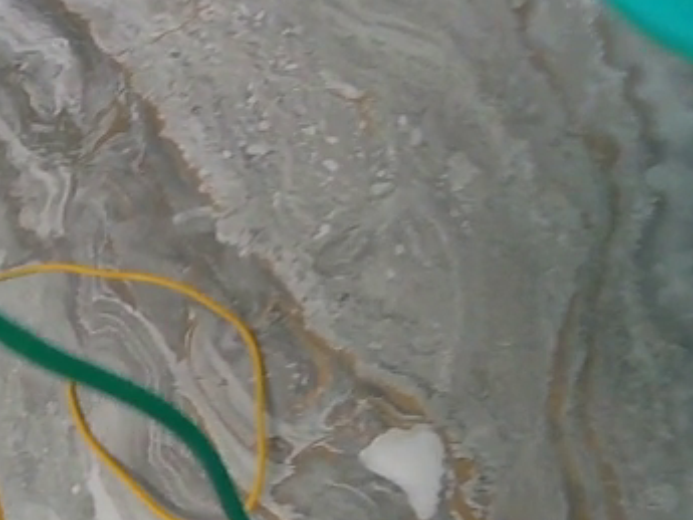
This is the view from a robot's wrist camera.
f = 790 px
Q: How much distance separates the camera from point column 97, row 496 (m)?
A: 0.201 m
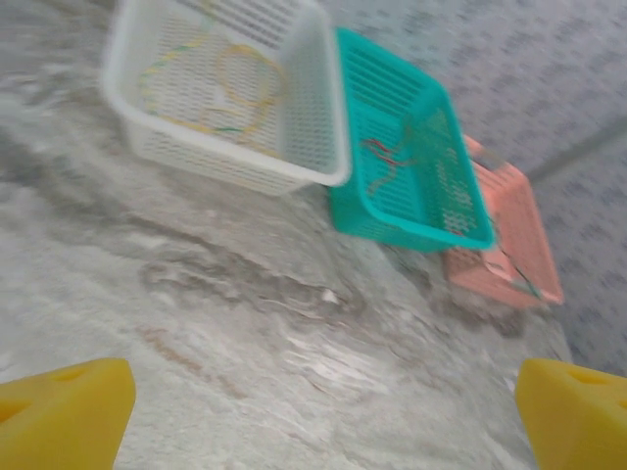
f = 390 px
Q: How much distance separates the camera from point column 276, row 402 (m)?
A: 0.395 m
